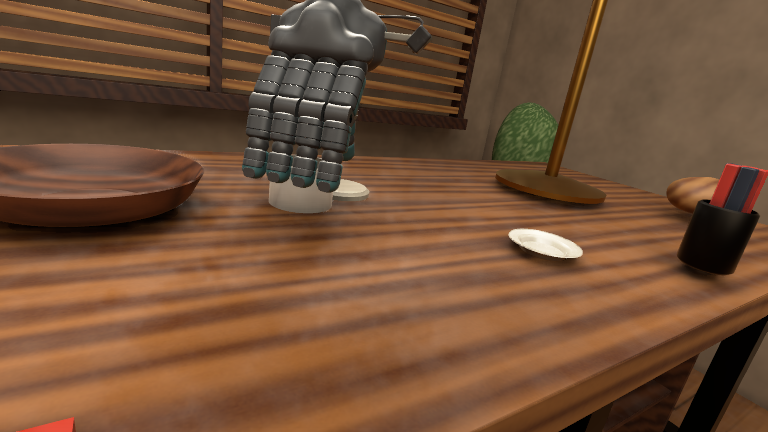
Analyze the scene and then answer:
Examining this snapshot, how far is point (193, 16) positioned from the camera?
4.788 ft

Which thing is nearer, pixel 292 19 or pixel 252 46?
pixel 292 19

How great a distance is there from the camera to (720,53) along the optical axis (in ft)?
5.344

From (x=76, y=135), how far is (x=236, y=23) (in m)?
0.759

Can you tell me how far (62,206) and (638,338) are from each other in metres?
0.580

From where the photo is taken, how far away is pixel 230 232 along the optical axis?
19.67 inches

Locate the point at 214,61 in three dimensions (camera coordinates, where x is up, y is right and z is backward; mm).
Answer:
(593, -650, -1537)

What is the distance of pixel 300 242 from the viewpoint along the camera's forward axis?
50.1 cm

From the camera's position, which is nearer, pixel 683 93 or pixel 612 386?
pixel 612 386

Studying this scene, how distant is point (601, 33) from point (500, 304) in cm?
213.5

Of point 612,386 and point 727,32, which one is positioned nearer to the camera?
point 612,386

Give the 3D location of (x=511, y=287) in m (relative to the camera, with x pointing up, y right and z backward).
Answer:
(-0.083, 0.148, -0.466)

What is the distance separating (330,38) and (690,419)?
49.35 inches

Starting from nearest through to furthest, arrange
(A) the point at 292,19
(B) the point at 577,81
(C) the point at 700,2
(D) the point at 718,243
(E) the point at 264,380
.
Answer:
(E) the point at 264,380 < (A) the point at 292,19 < (D) the point at 718,243 < (B) the point at 577,81 < (C) the point at 700,2

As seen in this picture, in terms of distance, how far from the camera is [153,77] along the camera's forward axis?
1.460 meters

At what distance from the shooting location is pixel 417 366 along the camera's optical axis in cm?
31.1

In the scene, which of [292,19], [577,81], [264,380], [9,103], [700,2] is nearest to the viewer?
[264,380]

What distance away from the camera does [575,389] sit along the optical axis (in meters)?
0.321

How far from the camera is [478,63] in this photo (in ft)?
8.054

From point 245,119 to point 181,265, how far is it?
5.244 feet

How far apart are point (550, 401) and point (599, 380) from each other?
2.71 inches

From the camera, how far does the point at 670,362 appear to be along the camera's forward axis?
431 millimetres

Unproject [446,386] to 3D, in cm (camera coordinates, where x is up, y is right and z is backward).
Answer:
(-12.5, 4.6, -29.4)
